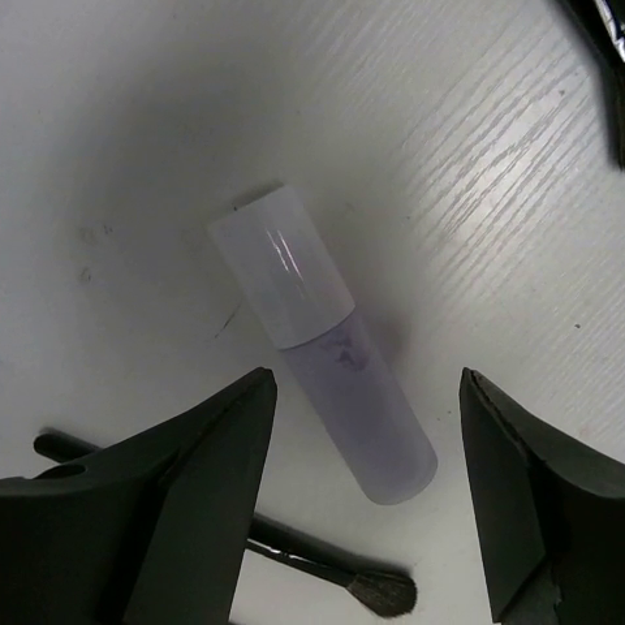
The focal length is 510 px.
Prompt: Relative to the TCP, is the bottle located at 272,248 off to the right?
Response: no

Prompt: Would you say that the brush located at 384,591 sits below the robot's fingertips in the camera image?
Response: Yes.

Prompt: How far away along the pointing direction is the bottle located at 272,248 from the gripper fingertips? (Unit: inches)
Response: 2.0 in in the pointing direction.

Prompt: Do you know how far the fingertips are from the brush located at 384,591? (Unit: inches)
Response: roughly 5.3 in

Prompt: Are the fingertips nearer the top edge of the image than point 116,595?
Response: Yes.

